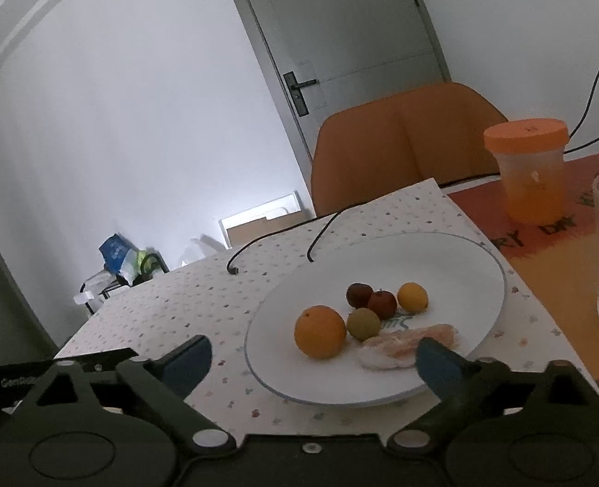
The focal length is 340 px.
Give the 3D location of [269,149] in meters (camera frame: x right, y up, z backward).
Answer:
(-0.153, 0.483, -1.710)

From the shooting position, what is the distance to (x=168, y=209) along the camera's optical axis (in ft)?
6.17

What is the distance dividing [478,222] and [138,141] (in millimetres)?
1864

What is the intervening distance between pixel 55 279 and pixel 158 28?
1936 mm

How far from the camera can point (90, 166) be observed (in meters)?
1.81

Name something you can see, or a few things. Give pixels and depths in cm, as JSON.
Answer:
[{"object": "white plate", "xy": [463, 266], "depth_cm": 25.8}, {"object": "small yellow-orange fruit", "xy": [412, 296], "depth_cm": 26.0}, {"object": "orange-lidded tub", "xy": [528, 165], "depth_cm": 28.7}, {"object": "greenish fruit", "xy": [364, 323], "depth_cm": 24.7}]

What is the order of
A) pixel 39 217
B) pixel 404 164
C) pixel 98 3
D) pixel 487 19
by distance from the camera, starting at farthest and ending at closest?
1. pixel 39 217
2. pixel 98 3
3. pixel 487 19
4. pixel 404 164

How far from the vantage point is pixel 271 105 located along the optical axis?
63.92 inches

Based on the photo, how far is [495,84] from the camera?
3.429 ft

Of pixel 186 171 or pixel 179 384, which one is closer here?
pixel 179 384

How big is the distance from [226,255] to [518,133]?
1.601 feet

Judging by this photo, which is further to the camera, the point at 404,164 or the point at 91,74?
the point at 91,74

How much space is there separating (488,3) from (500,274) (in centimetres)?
111.7

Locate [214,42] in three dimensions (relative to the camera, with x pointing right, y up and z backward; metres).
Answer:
(-0.442, 1.032, -1.511)

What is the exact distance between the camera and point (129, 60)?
5.123 feet

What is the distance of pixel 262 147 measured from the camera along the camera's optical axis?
1711mm

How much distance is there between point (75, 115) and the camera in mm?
1693

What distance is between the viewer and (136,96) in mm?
1642
